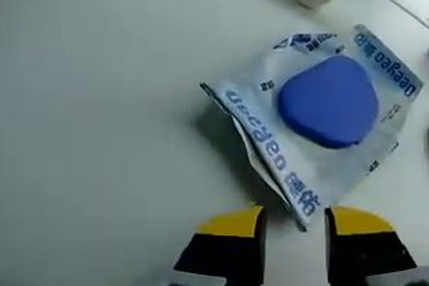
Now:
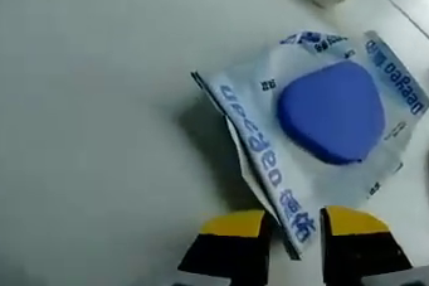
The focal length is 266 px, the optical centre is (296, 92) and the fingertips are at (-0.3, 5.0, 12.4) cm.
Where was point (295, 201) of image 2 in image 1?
[300, 181]
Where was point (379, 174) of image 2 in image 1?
[377, 154]
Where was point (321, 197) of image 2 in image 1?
[323, 177]
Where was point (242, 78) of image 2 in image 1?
[244, 83]
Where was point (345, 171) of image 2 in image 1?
[344, 154]
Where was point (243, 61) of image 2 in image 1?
[245, 67]
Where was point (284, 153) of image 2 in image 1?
[288, 142]
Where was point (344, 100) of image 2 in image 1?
[337, 91]
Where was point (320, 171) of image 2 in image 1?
[321, 156]
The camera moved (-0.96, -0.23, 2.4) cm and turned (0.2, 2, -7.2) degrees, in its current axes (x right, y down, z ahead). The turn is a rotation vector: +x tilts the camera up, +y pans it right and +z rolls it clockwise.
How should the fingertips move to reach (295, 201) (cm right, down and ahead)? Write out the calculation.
Same point in image 1: (300, 181)
Lens distortion: small
Corrected for the turn = (300, 181) rotated by (-0.2, -2, 7.2) degrees = (279, 181)
Disparity in y = 181 - 201 = -20 px
Pixels from centre = 181 - 92 = 89 px
Depth = (focal length * move down - pixels from centre * move ahead) / disparity = (266 * (-0.23) - 89 * 2.4) / (-20) = (-61.18 - 213.6) / (-20) = -274.78 / (-20) = 13.7 cm
Right of the camera ~ -0.1 cm
Down from the camera ~ 6.0 cm
Offset = (right, down, depth) - fingertips = (-0.1, 6.0, 13.7) - (-0.3, 5.0, 12.4) = (0.2, 1.0, 1.3) cm
Between the fingers? maybe
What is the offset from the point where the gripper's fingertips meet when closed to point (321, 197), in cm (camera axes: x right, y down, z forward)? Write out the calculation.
Same point in image 1: (323, 177)
Lens distortion: small
Corrected for the turn = (323, 177) rotated by (-0.2, -2, 7.2) degrees = (303, 180)
Disparity in x = 303 - 321 = -18 px
Pixels from centre = 303 - 296 = 7 px
Depth = (focal length * move right - pixels from centre * move ahead) / disparity = (266 * (-0.96) - 7 * 2.4) / (-18) = (-255.36 - 16.8) / (-18) = -272.16 / (-18) = 15.1 cm
Right of the camera ~ 1.5 cm
Down from the camera ~ 6.3 cm
Offset = (right, down, depth) - fingertips = (1.5, 6.3, 15.1) - (-0.3, 5.0, 12.4) = (1.8, 1.3, 2.7) cm
Between the fingers? no
